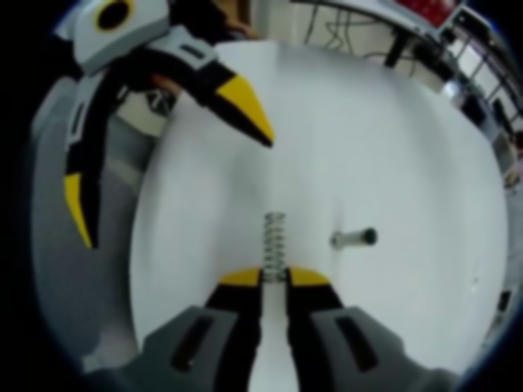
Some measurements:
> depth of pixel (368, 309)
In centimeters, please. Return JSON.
{"result_cm": 12}
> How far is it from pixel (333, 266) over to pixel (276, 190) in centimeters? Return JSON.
{"result_cm": 9}
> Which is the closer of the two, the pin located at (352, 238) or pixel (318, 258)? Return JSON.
{"result": "pin located at (352, 238)"}
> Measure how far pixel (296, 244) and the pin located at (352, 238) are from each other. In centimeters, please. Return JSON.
{"result_cm": 5}
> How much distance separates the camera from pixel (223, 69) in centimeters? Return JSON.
{"result_cm": 9}
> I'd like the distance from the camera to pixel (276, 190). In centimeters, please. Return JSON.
{"result_cm": 16}
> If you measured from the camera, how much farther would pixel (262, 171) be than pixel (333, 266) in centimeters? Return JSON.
{"result_cm": 3}
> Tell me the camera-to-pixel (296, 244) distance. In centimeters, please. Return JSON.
{"result_cm": 15}
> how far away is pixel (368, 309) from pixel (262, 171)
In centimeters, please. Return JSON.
{"result_cm": 18}
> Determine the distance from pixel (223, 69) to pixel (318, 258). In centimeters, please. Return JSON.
{"result_cm": 16}
